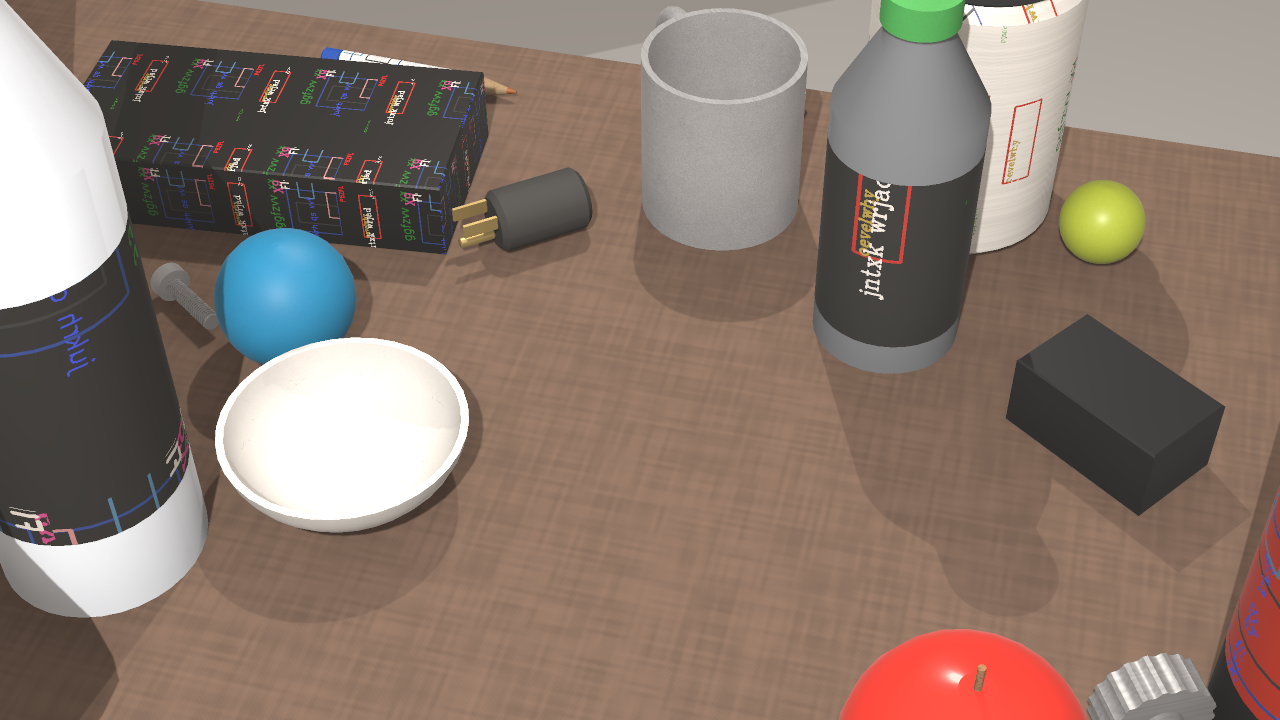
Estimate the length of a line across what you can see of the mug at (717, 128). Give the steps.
Real span ≈ 6.9 cm
Edge pixels: (641, 126), (802, 132)
Span in the image = sqrt((802 - 641)^2 + (132 - 126)^2) = 161 px
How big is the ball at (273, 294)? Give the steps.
Real span ≈ 5.5 cm
Edge pixels: (216, 313), (349, 269)
Span in the image = sqrt((349 - 216)^2 + (313 - 269)^2) = 140 px
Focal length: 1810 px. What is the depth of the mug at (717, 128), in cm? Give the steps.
Depth = focal length * real span / span in the image = 1810 * 6.9 / 161 = 77.6 cm
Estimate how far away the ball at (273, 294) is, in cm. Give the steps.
Depth = focal length * real span / span in the image = 1810 * 5.5 / 140 = 71.1 cm
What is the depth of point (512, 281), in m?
0.784
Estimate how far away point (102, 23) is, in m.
0.929
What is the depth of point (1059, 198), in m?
0.822
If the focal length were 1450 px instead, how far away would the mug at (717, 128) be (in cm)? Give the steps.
Depth = focal length * real span / span in the image = 1450 * 6.9 / 161 = 62.1 cm
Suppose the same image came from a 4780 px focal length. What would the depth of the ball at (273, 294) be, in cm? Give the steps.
Depth = focal length * real span / span in the image = 4780 * 5.5 / 140 = 187.8 cm
